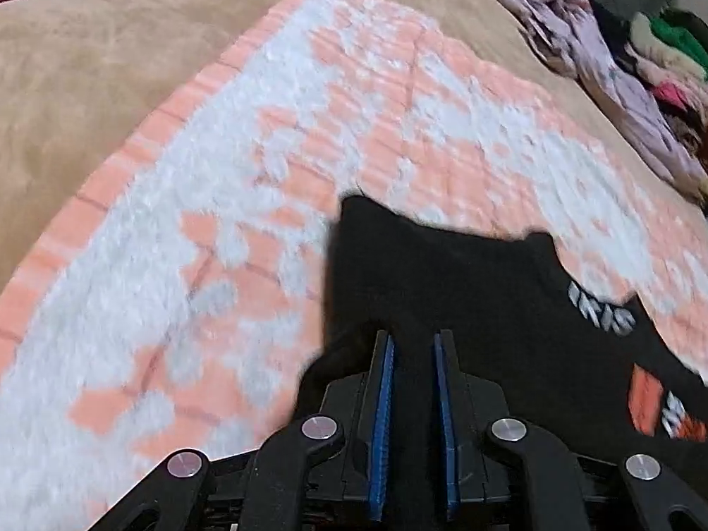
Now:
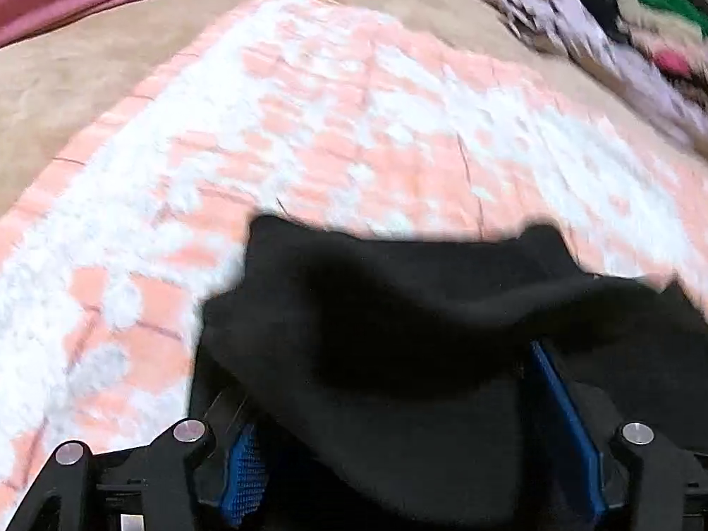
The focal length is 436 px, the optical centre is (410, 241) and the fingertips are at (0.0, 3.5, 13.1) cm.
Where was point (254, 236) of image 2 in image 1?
[348, 211]
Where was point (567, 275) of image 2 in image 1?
[554, 276]
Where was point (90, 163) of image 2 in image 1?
[191, 121]
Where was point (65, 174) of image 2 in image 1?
[169, 127]
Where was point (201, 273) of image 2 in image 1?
[294, 231]
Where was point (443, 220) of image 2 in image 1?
[468, 217]
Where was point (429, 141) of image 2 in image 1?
[457, 146]
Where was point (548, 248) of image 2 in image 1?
[545, 253]
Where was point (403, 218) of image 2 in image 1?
[440, 211]
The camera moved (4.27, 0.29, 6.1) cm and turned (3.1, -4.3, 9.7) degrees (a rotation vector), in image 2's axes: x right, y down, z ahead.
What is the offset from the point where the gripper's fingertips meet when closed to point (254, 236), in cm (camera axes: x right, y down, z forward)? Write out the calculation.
In image 1: (348, 211)
Lens distortion: small
Corrected for the turn = (348, 211) rotated by (-3.1, 4.3, -9.7) degrees = (379, 243)
Disparity in x = 379 − 254 = 125 px
Pixels from centre = 379 − 410 = -31 px
Depth = (focal length × move right − pixels from centre × move ahead) ÷ disparity = (436 × 4.27 − (-31) × 6.1) ÷ 125 = (1861.72 − (-189.1)) ÷ 125 = 2050.82 ÷ 125 = 16.4 cm
Right of the camera ≈ -6.2 cm
Down from the camera ≈ -0.2 cm
From the fingertips = (right, down, depth) − fingertips = (-6.2, -0.2, 16.4) − (0.0, 3.5, 13.1) = (-6.2, -3.7, 3.3) cm
If I closed now, would that point be between the fingertips? no
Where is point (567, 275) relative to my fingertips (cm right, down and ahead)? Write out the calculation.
In image 1: (554, 276)
Lens distortion: small
Corrected for the turn = (554, 276) rotated by (-3.1, 4.3, -9.7) degrees = (598, 273)
Disparity in x = 598 − 567 = 31 px
Pixels from centre = 598 − 410 = 188 px
Depth = (focal length × move right − pixels from centre × move ahead) ÷ disparity = (436 × 4.27 − 188 × 6.1) ÷ 31 = (1861.72 − 1146.8) ÷ 31 = 714.92 ÷ 31 = 23.1 cm
Right of the camera ≈ 8.7 cm
Down from the camera ≈ 1.9 cm
From the fingertips = (right, down, depth) − fingertips = (8.7, 1.9, 23.1) − (0.0, 3.5, 13.1) = (8.7, -1.6, 10.0) cm
If I closed now, would that point be between the fingertips? no
